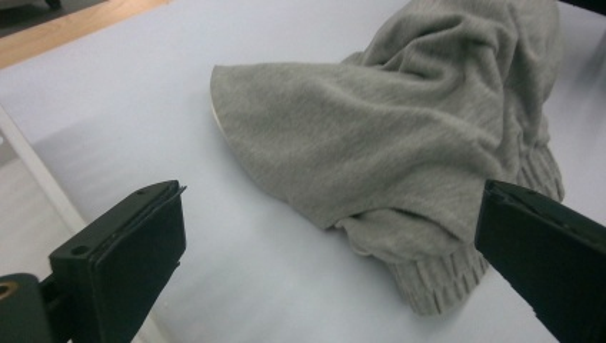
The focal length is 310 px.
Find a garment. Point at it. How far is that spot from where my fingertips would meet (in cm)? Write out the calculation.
Where the fingertips would meet: pixel (331, 189), depth ≈ 11.2 cm
Garment: pixel (400, 136), depth ≈ 16.3 cm
Forward = object depth - fingertip depth = 16.3 - 11.2 = 5.1 cm
Right of the fingertips ≈ 4.2 cm
Down from the fingertips ≈ -2.5 cm
Distance = √(forward² + right² + down²) = √(5.1² + 4.2² + (-2.5)²) = 7.1 cm
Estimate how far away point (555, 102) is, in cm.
30.9
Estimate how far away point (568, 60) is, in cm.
35.4
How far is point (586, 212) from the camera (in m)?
0.235
